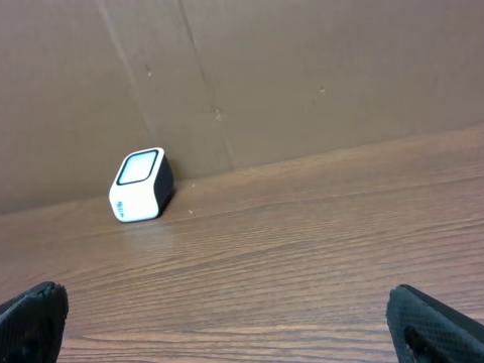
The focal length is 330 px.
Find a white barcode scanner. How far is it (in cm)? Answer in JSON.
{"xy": [140, 195], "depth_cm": 55.5}
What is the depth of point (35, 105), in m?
0.69
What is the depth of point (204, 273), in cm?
40.3
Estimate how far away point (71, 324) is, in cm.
38.7
